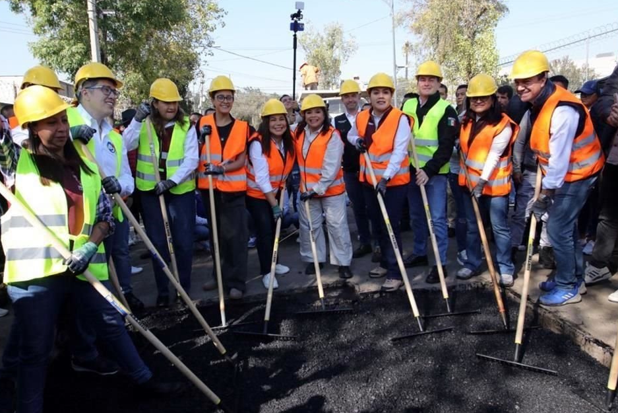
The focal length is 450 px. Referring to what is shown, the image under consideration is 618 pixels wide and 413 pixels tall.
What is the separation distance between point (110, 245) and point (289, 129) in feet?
7.35

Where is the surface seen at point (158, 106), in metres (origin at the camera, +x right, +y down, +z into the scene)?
(-1.43, -0.95, 4.32)

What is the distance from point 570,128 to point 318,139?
230cm

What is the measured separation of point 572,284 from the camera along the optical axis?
157 inches

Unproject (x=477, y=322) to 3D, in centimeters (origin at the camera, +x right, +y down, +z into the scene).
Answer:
(148, 102, 398)

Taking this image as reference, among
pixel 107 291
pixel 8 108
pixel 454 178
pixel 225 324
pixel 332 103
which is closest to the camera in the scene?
pixel 107 291

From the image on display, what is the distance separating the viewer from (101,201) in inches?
110

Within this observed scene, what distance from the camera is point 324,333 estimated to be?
3.98m

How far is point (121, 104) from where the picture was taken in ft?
67.6

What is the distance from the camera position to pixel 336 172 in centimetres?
477

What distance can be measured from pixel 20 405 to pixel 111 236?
1529 millimetres

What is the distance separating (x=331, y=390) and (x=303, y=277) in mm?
2224

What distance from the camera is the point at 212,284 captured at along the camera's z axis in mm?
4981

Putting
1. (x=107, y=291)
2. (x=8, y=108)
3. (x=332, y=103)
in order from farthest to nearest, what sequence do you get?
(x=332, y=103)
(x=8, y=108)
(x=107, y=291)

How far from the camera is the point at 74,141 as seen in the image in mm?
2984

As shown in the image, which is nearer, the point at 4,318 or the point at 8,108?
the point at 4,318

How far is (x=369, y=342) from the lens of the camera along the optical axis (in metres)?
3.77

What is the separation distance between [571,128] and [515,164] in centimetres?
182

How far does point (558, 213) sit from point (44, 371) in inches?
156

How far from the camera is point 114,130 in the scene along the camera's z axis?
148 inches

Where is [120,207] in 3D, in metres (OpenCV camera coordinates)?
(-1.47, 0.01, 3.54)

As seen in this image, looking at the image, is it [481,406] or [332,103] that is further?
[332,103]

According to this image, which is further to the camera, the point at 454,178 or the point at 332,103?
the point at 332,103
